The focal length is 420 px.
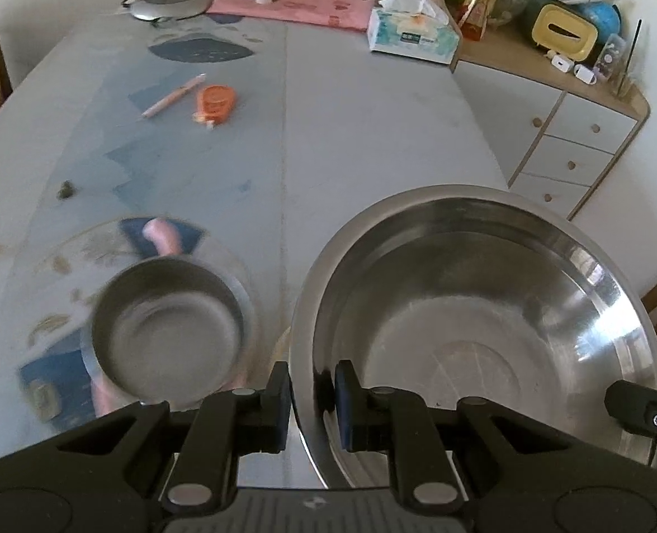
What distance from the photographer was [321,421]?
0.430 ft

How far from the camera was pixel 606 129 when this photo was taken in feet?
2.880

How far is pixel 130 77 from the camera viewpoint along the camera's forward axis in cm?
56.5

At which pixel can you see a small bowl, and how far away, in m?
(169, 332), 0.316 m

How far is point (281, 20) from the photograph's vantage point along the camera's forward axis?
0.748 m

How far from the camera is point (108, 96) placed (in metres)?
0.530

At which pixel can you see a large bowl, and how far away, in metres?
(479, 323), 0.205 metres

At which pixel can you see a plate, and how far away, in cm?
[55, 284], 35.5 cm

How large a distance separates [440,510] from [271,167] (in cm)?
47.0

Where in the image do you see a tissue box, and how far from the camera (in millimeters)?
(412, 36), 678 millimeters

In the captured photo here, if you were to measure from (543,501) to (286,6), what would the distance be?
0.937 meters

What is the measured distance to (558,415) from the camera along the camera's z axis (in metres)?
0.186

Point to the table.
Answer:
[373, 134]

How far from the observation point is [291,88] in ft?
1.963

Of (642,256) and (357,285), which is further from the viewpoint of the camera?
(642,256)

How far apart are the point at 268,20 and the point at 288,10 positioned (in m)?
0.055

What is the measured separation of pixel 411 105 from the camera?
628 millimetres

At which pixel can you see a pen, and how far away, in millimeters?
[172, 96], 535 millimeters

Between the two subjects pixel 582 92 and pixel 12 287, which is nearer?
pixel 12 287

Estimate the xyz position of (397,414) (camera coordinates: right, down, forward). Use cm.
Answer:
(1.6, 3.3, 8.9)

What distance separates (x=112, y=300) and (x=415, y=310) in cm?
22.6

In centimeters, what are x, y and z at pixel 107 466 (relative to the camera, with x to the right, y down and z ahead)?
(-3.9, 3.6, 6.1)

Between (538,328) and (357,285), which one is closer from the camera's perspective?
(357,285)
